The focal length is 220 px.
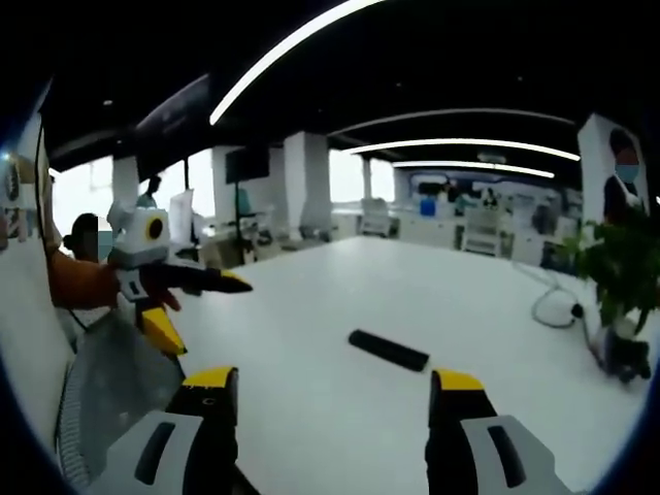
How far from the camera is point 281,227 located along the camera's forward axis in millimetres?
2857

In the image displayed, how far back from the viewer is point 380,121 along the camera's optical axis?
131.62 inches

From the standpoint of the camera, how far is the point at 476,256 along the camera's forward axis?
922 millimetres

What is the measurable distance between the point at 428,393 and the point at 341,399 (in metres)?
0.125

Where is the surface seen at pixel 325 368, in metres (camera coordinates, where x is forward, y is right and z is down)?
(0.320, -0.009, 0.168)

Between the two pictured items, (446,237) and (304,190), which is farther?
(304,190)

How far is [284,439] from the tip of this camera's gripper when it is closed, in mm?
179

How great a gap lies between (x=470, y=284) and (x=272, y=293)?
24.42 inches

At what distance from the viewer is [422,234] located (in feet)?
9.658

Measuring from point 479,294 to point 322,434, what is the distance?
0.566m

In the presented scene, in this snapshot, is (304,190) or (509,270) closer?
(509,270)

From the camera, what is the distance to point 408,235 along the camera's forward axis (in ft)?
10.112

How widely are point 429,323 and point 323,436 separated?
327mm

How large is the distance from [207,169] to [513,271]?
4404 millimetres

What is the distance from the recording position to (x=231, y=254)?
6.935 ft

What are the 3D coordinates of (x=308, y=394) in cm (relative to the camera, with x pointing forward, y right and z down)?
(26.8, -3.1, 18.5)

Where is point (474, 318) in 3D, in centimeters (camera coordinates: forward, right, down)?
(42.2, 33.8, 12.9)

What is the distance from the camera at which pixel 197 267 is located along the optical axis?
0.789 ft

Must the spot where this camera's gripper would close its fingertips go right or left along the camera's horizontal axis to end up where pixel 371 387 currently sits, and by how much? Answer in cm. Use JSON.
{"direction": "right", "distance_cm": 4.8}

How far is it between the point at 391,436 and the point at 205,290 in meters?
0.293

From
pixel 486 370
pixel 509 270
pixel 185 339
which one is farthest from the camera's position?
pixel 509 270

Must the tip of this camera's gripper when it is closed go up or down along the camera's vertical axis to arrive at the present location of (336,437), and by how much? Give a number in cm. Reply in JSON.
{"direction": "down", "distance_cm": 15.1}

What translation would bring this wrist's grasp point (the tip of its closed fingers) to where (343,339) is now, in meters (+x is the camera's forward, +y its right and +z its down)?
(0.268, 0.013, 0.089)

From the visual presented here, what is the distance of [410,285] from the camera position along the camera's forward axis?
0.630 meters

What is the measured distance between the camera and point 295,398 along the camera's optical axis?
259mm

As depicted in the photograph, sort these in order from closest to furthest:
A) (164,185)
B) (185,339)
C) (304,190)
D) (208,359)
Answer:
(208,359)
(185,339)
(164,185)
(304,190)
